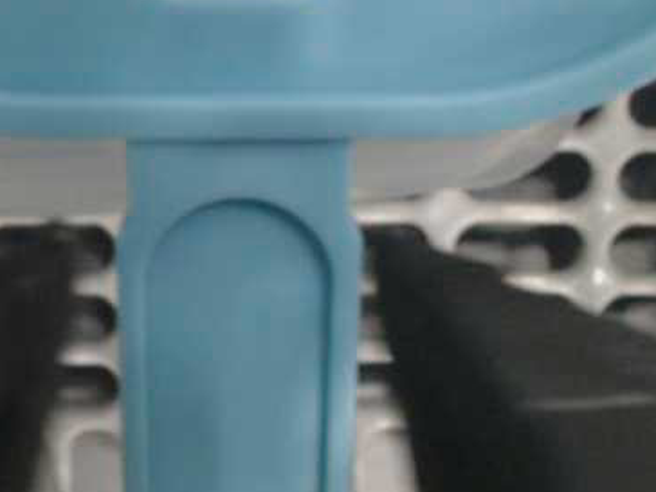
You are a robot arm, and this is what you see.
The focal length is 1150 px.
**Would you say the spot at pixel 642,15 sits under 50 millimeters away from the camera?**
No

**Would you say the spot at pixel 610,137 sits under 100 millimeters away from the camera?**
No

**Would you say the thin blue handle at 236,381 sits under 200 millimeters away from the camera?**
Yes

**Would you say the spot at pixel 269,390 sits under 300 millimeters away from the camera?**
Yes

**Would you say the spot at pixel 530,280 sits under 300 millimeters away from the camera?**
Yes

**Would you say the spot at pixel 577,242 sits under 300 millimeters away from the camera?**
Yes

